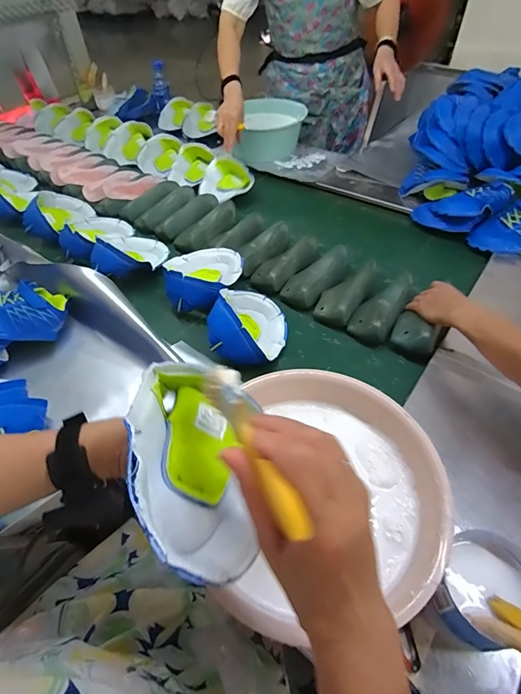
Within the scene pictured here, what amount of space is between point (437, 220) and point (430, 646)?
0.957m

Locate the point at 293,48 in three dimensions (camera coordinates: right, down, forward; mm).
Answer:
(118, -1075, 1322)

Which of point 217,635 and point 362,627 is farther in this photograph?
point 217,635

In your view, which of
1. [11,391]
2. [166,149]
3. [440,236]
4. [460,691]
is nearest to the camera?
[460,691]

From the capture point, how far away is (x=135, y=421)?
0.280 m

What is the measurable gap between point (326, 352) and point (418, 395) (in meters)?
0.198

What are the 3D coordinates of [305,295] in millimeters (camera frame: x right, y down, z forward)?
(104, -118, 838)

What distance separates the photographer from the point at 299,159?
1.363m

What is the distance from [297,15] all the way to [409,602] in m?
1.590

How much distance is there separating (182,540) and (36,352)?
614mm

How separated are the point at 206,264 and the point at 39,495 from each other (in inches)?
26.67

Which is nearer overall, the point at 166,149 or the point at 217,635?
the point at 217,635

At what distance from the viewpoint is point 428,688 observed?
39.9 centimetres

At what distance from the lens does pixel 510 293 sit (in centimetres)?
133.0

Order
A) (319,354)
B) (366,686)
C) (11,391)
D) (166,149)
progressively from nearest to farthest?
(366,686)
(11,391)
(319,354)
(166,149)

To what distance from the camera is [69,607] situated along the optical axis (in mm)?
427

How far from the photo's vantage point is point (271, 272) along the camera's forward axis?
0.873 m

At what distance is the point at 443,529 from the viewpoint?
39.9 cm

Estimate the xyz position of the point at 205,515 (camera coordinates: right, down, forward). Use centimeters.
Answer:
(-4.6, 14.0, 30.2)

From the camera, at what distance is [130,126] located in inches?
56.41

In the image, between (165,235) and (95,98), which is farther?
(95,98)

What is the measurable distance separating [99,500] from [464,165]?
1.235 m

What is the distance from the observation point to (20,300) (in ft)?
2.366
